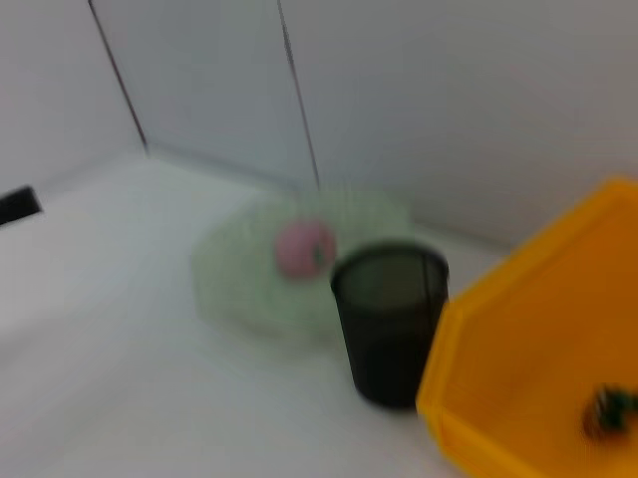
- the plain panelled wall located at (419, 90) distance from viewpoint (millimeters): 586
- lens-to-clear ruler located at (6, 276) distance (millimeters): Clear ruler not found.
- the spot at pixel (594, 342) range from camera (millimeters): 479
